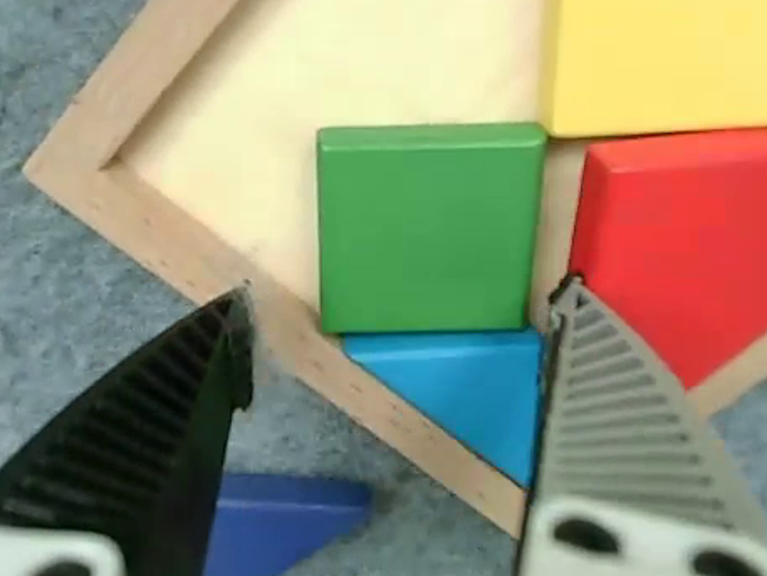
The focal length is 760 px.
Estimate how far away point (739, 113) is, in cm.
11.4
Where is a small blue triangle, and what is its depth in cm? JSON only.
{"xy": [472, 382], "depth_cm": 13.6}
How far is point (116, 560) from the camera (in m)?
0.072
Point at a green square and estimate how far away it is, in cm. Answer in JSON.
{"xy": [427, 207], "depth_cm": 12.2}
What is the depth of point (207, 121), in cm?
12.6
